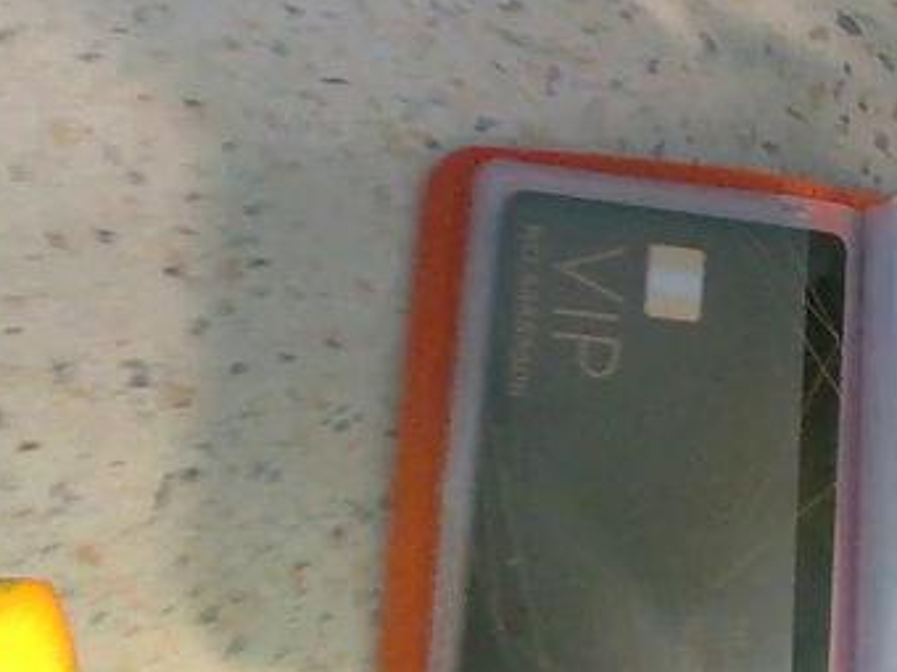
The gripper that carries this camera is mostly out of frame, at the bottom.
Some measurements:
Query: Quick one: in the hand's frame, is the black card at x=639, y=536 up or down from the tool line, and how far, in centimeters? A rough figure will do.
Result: 3 centimeters down
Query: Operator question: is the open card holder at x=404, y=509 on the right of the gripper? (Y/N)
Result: N
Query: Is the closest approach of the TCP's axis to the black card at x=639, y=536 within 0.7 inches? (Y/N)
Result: N
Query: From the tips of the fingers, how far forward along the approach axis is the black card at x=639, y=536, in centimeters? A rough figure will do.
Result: 5 centimeters
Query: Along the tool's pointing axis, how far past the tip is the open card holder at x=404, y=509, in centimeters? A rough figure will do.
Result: 5 centimeters
